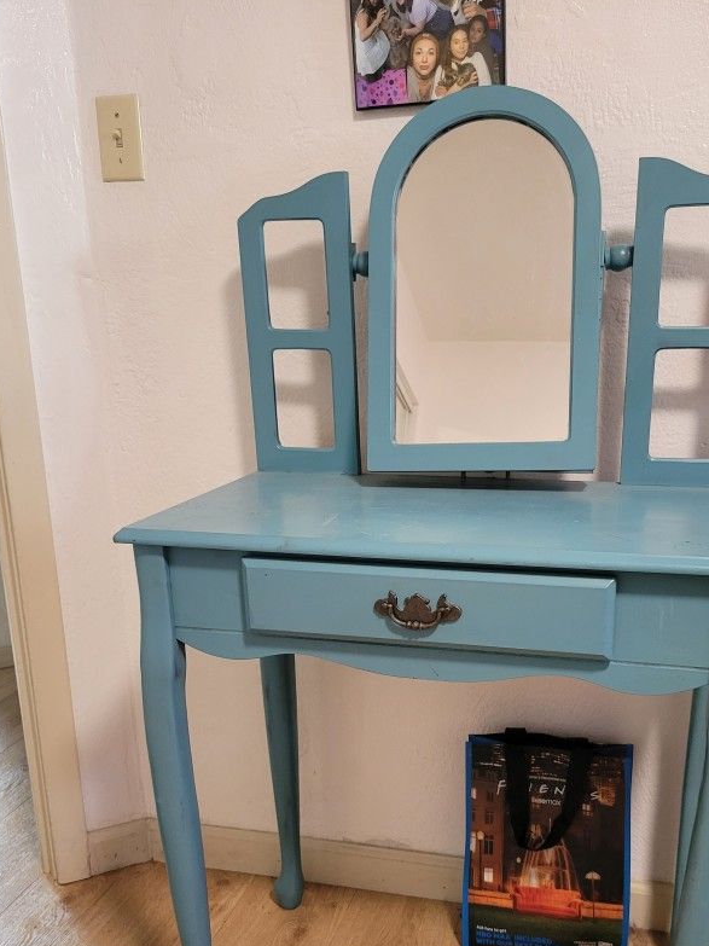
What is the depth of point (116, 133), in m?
1.318
